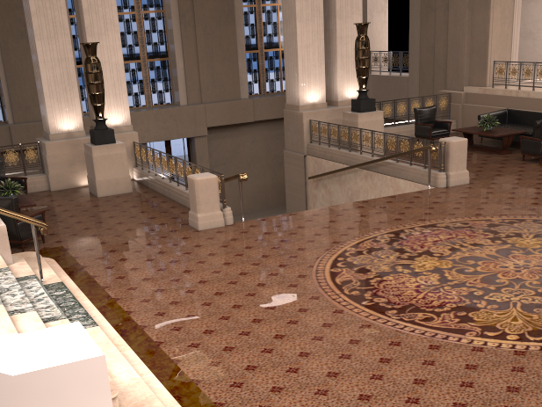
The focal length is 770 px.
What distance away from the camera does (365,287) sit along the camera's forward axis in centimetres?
920

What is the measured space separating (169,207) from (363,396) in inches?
323

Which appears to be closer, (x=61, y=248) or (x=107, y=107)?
(x=61, y=248)

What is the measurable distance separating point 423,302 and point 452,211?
424 centimetres

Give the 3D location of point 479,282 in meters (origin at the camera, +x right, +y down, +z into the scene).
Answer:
(2.46, 0.93, 9.15)

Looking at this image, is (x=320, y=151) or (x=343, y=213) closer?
(x=343, y=213)

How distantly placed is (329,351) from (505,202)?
656 centimetres

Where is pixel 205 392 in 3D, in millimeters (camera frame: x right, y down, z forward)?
(-575, 1653, 6669)

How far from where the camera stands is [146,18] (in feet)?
79.6

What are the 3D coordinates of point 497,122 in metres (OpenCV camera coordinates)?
(4.93, -1.71, 17.50)

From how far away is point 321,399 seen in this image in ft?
21.1

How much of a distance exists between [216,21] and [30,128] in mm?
6480

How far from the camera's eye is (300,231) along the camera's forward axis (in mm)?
11875

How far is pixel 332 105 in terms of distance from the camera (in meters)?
19.4

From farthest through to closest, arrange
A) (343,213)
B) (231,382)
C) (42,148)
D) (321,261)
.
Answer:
(42,148) > (343,213) > (321,261) > (231,382)

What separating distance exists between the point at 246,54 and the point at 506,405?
20.9 metres

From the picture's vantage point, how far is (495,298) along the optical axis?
8.60 metres

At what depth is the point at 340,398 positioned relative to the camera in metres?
6.41

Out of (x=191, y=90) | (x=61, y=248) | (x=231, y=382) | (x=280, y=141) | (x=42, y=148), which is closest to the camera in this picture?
(x=231, y=382)

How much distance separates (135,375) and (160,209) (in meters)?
7.33

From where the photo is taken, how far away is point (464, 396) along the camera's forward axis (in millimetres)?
6325

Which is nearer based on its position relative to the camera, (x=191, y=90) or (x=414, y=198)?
(x=414, y=198)

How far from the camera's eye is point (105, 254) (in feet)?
36.9
